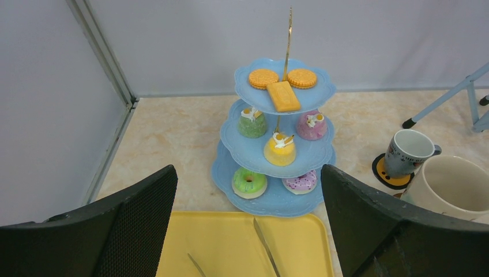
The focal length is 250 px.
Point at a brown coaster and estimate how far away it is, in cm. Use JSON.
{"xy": [398, 184], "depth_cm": 49.4}
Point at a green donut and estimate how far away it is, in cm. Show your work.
Pixel: (248, 180)
Endpoints: (233, 179), (264, 189)
Size in the image = √((264 − 233)² + (189 − 179)²) = 33 px
Physical size ≈ 6.4 cm
Distance = focal length × physical size ÷ size in the image = 250 × 6.4 ÷ 33 = 48.5 cm
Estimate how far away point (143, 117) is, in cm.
65.9
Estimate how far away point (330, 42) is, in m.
0.63
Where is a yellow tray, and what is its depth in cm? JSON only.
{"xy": [214, 236], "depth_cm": 44.1}
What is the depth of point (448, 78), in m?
0.70
